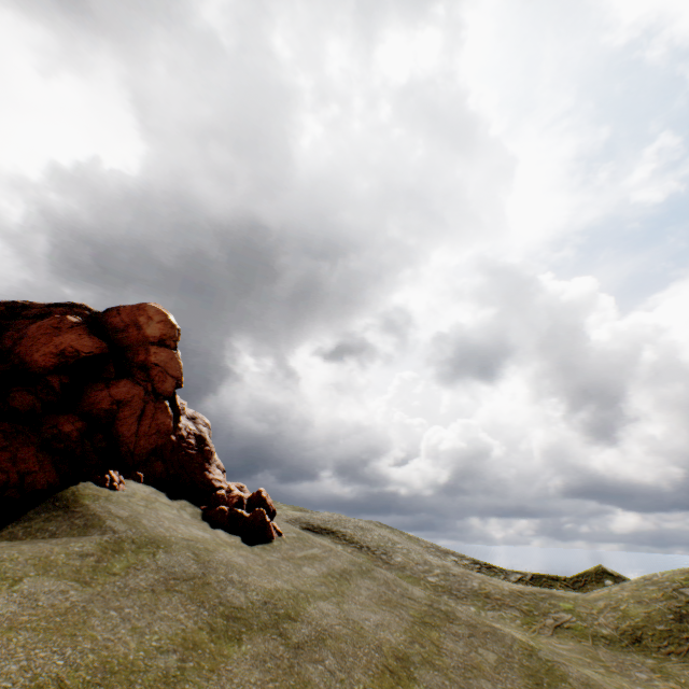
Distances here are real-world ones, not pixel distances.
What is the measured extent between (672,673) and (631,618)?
18.4 ft

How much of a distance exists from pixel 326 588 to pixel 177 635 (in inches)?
226

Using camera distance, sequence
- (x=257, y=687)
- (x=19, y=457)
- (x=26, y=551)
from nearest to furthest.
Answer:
1. (x=257, y=687)
2. (x=26, y=551)
3. (x=19, y=457)

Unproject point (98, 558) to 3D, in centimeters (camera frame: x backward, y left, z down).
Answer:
(-800, 571, 496)

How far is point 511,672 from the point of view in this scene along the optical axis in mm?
9797

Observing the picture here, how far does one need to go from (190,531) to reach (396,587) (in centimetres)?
787

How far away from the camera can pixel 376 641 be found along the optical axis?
9.14 meters

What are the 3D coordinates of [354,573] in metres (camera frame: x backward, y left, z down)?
(-13.20, -0.39, 8.77)

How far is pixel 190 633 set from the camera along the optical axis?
6.94 meters

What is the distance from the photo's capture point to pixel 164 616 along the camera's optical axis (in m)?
7.08

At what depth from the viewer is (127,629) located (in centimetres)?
638

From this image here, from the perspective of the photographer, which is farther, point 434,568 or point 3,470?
point 434,568

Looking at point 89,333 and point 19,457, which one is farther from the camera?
point 89,333

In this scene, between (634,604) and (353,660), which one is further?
(634,604)

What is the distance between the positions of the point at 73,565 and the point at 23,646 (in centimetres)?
255

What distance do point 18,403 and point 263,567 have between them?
10.3 meters

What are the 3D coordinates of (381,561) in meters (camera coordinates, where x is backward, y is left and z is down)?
(-30.20, -3.26, 19.02)

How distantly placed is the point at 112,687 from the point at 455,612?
11.2 meters

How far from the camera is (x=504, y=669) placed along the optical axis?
32.3 ft

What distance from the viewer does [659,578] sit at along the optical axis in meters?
26.8

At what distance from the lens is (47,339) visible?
45.8 feet

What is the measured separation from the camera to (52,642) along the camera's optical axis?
5.46 m

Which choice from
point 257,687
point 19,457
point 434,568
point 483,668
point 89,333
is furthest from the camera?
point 434,568
